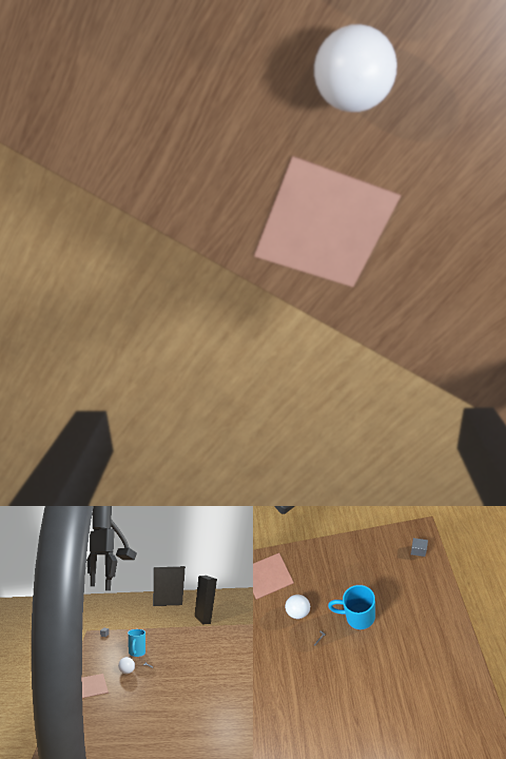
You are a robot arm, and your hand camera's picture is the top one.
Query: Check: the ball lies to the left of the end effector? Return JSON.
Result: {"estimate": false}
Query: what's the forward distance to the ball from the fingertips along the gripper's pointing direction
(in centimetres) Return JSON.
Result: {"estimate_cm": 22.7}
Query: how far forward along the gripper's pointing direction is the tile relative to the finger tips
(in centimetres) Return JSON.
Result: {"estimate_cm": 29.9}
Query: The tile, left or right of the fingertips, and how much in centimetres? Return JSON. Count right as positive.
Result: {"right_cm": 3.5}
